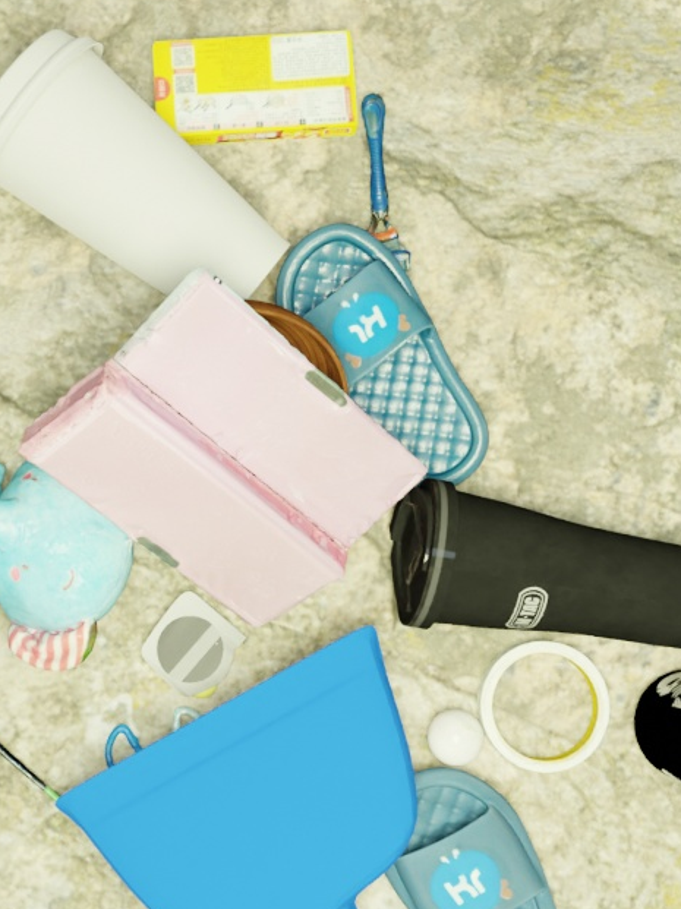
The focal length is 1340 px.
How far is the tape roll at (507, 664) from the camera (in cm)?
97.7
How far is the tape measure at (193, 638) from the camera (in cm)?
97.8
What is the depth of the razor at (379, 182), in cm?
101.5
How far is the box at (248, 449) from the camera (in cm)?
89.7
